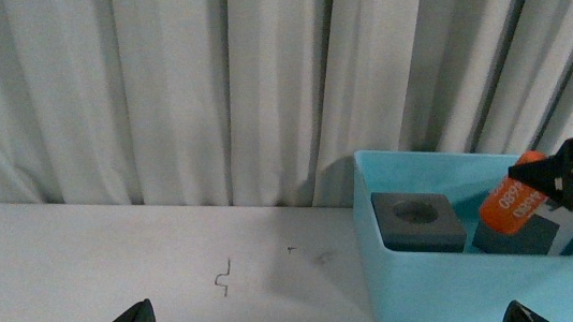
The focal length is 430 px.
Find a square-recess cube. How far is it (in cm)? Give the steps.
Location: (417, 222)
Endpoints: (378, 222), (460, 222)
Apparent span = 460 - 378 = 82 px
Real span ≈ 8.9 cm
Depth = focal length · real span / apparent span = 430 · 8.9 / 82 = 46.7 cm
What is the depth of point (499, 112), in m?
0.57
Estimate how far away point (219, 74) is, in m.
0.54
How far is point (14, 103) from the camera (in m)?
0.56
